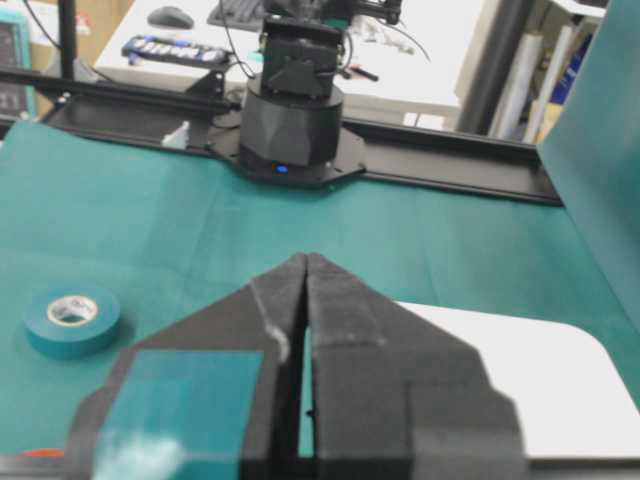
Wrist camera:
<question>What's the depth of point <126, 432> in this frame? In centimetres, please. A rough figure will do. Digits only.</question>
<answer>8</answer>
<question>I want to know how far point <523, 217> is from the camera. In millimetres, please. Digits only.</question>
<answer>824</answer>
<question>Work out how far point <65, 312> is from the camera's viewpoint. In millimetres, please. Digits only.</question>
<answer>531</answer>
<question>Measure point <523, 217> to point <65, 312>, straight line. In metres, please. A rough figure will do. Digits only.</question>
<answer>0.56</answer>
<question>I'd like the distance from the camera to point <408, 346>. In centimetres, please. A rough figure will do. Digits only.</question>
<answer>9</answer>
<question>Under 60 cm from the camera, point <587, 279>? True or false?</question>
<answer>False</answer>
